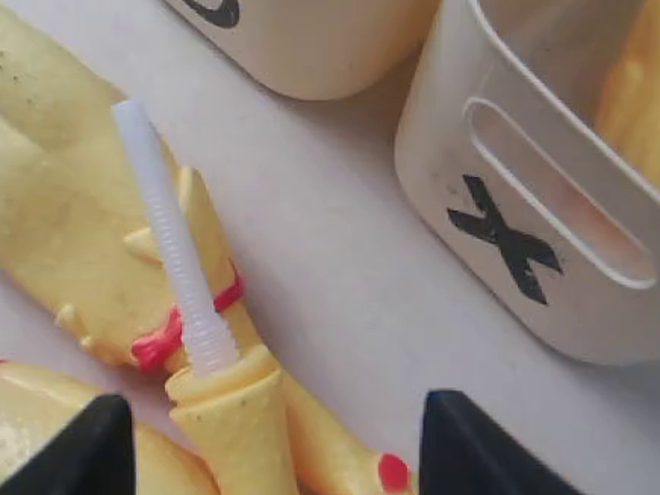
| the point at (x=595, y=223) compared to the point at (x=305, y=15), nearer | point at (x=595, y=223) |
| larger camera distance the point at (x=164, y=150) or the point at (x=143, y=71) | point at (x=143, y=71) |
| the point at (x=194, y=345) z-depth (millimetres) | 250 |
| farther from lens, the point at (x=321, y=238) or the point at (x=645, y=267) | point at (x=321, y=238) |
| 3D dist the point at (x=143, y=71) to the point at (x=645, y=267) (millimetres) | 240 |
| the point at (x=595, y=223) to the point at (x=194, y=345) dist (millimetres) | 140 |
